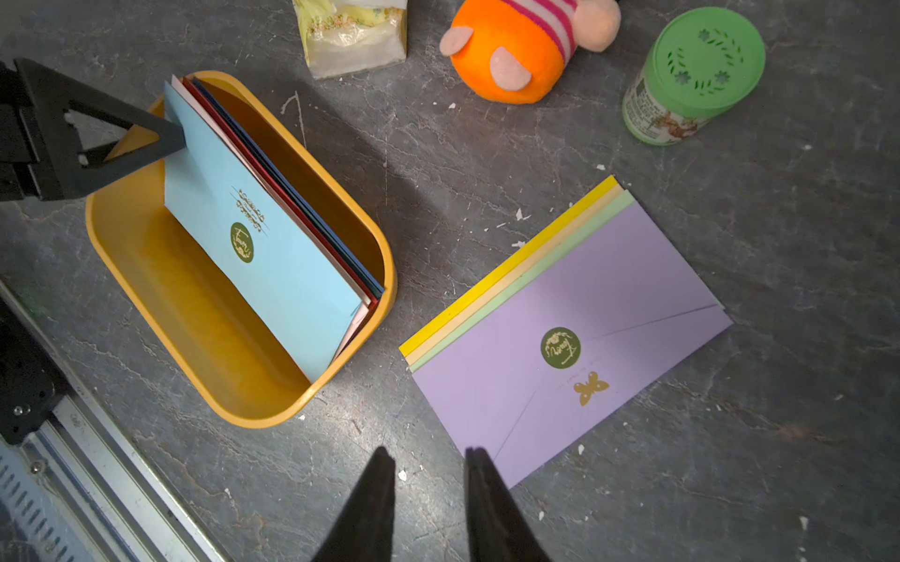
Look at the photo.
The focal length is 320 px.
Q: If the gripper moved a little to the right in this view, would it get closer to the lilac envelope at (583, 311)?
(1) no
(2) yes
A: (2)
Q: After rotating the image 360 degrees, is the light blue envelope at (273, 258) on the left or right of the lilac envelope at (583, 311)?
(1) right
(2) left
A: (2)
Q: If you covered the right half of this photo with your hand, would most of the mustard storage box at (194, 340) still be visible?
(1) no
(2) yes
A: (2)
